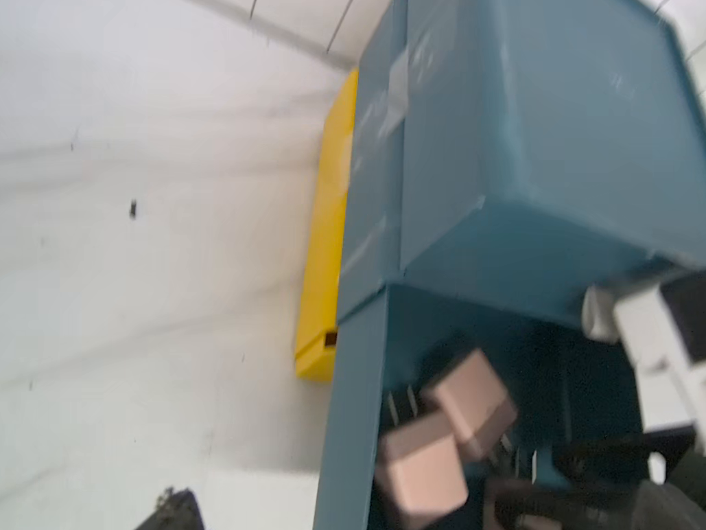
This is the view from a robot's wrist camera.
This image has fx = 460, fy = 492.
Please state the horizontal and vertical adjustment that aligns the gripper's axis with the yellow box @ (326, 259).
Left by 51 mm and down by 53 mm.
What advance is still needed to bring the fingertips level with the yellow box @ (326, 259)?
Around 195 mm.
